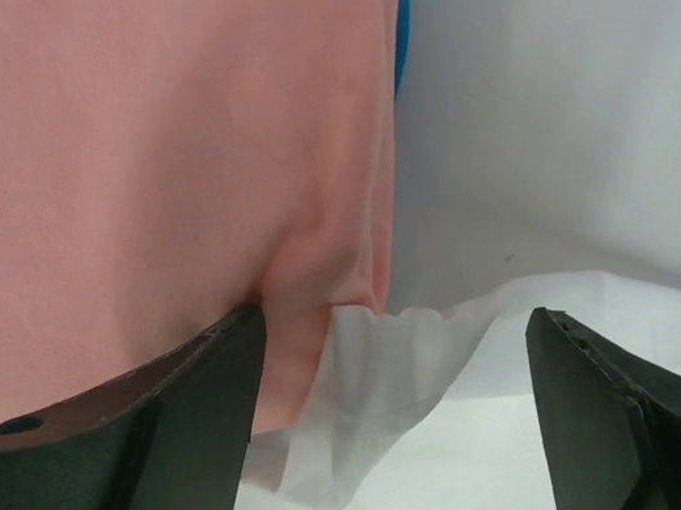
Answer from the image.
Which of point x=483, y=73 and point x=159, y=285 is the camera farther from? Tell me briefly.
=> Given point x=483, y=73 and point x=159, y=285, the farther one from the lens is point x=483, y=73.
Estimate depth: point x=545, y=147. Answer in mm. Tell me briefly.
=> Point x=545, y=147 is at a depth of 206 mm.
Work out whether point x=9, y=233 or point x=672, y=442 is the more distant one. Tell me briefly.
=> For point x=9, y=233 versus point x=672, y=442, the deeper object is point x=9, y=233.
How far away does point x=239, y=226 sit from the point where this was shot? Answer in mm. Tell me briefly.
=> The depth of point x=239, y=226 is 130 mm.
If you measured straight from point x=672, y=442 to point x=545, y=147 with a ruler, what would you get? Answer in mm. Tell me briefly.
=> As the crow flies, point x=672, y=442 to point x=545, y=147 is 158 mm.
